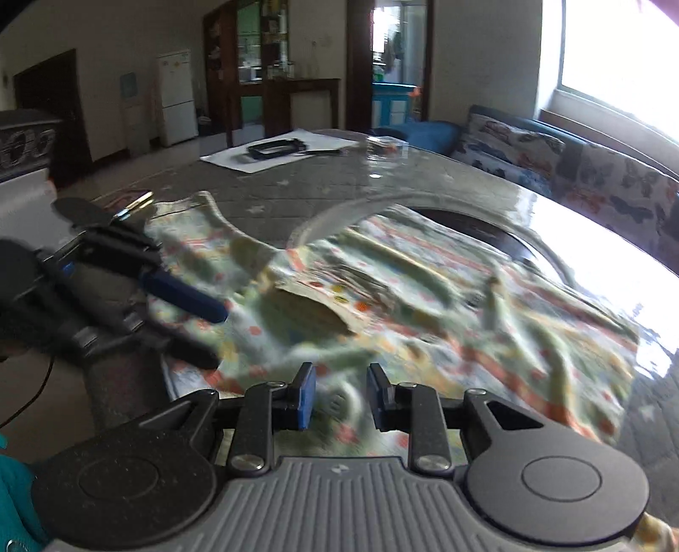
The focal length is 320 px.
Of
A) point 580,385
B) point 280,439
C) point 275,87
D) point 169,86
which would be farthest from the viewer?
point 169,86

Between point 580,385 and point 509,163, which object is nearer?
point 580,385

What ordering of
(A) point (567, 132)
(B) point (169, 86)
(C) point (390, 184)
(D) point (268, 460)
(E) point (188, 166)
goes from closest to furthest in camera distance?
(D) point (268, 460)
(C) point (390, 184)
(E) point (188, 166)
(A) point (567, 132)
(B) point (169, 86)

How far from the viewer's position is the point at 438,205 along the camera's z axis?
0.422 m

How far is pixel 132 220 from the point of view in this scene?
397 millimetres

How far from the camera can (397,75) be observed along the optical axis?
3559 mm

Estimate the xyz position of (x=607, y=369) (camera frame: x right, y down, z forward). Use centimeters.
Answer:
(22.0, 7.2, 18.0)

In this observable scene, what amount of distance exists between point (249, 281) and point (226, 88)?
4.817m

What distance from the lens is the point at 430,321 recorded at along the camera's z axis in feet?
0.771

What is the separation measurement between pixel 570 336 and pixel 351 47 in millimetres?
2812

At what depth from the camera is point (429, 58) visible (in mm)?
1797

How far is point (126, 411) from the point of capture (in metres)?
0.164

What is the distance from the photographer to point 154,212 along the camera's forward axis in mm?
404

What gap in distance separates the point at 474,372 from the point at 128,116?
15.783 feet

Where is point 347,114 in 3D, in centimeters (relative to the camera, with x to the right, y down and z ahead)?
(7.0, -145.2, 257.0)

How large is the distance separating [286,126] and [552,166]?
8.686 feet

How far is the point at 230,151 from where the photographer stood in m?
0.650

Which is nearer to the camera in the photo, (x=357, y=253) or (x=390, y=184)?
(x=357, y=253)

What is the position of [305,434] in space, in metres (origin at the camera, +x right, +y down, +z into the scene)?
(-0.019, 0.085, 0.155)

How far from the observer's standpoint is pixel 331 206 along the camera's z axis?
403mm

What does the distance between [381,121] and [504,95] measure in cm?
180.2

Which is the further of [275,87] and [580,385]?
[275,87]

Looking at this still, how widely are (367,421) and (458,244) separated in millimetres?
238
